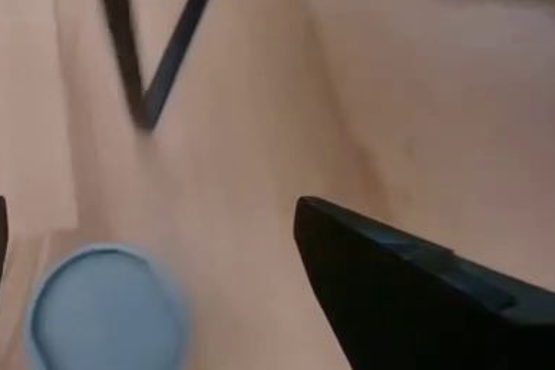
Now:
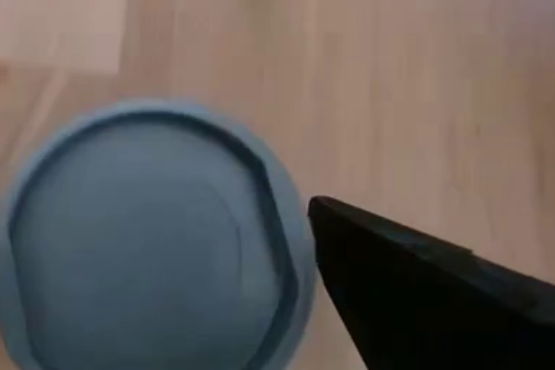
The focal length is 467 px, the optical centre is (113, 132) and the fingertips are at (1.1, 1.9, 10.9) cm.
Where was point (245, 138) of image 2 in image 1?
[155, 266]
